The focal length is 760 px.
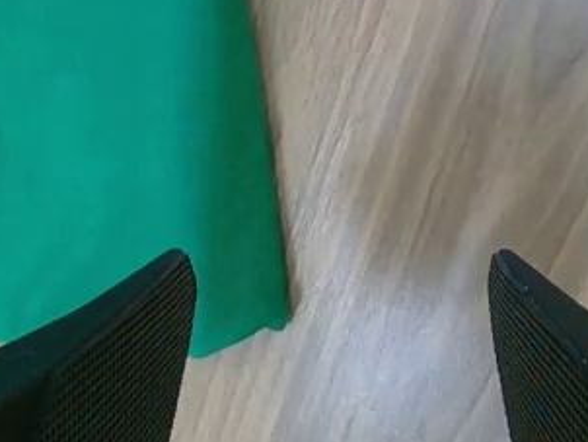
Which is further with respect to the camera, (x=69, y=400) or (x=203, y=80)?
(x=203, y=80)

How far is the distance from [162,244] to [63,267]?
0.04 m

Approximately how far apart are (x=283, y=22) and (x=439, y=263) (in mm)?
80

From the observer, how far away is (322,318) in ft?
0.73

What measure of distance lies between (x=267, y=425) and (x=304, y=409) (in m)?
0.01

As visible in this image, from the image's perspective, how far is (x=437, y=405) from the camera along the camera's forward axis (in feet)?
0.70

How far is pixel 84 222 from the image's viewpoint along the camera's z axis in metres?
0.23

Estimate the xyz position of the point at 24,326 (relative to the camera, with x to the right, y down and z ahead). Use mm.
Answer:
(-83, 32, 249)

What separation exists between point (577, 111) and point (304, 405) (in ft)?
0.38

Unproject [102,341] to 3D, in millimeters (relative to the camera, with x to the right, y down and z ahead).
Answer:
(-25, 16, 105)

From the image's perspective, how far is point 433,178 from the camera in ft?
0.67

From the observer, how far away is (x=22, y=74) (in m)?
0.23

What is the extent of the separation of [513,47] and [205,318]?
112 millimetres

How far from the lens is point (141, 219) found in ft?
0.74

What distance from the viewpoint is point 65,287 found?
0.789 feet

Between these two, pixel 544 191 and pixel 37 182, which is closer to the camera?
pixel 544 191

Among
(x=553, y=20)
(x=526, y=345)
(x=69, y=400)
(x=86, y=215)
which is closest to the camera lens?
(x=69, y=400)

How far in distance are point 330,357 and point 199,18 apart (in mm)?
103

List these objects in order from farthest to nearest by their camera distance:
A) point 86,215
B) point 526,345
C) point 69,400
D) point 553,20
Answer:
point 86,215 > point 553,20 > point 526,345 > point 69,400

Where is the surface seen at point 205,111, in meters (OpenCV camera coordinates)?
(-0.024, -0.031, 0.214)

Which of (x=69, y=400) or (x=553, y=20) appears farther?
(x=553, y=20)

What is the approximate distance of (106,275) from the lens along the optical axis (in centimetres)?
23.4

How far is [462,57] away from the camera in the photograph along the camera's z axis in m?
0.20
